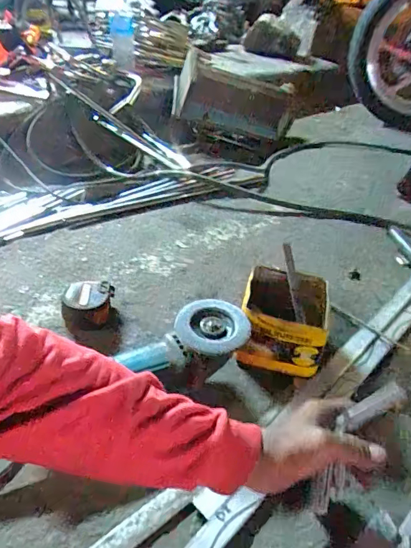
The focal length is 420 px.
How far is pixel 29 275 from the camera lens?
71.6 cm

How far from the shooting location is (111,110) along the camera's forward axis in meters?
1.201

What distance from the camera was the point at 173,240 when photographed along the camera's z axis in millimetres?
823

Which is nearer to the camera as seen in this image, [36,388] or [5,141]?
[36,388]

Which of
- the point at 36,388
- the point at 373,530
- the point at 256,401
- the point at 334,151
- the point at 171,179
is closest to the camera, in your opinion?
the point at 36,388

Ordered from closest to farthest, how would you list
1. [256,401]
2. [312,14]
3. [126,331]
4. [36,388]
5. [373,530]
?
[36,388] < [373,530] < [256,401] < [126,331] < [312,14]

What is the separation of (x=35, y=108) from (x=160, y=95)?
1.465 ft

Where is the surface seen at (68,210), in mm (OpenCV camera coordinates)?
(-307, -143, 954)

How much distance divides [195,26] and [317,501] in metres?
1.996

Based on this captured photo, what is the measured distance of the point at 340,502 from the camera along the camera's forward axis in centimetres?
44.3

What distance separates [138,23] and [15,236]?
877 mm

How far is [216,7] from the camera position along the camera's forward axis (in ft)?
5.946

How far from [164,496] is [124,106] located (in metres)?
1.059

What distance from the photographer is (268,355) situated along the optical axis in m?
0.560

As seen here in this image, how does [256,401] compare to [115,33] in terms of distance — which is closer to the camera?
[256,401]

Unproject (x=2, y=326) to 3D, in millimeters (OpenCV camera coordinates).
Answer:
(-147, 38, 309)

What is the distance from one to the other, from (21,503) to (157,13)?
2283 mm

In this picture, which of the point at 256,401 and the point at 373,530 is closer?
the point at 373,530

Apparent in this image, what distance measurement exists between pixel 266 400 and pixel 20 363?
0.338m

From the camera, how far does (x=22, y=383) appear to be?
31.0 centimetres

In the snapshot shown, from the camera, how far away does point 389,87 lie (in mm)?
1330

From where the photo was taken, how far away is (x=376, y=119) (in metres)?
1.475

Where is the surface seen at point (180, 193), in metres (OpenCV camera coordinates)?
(-0.059, -0.189, 0.994)
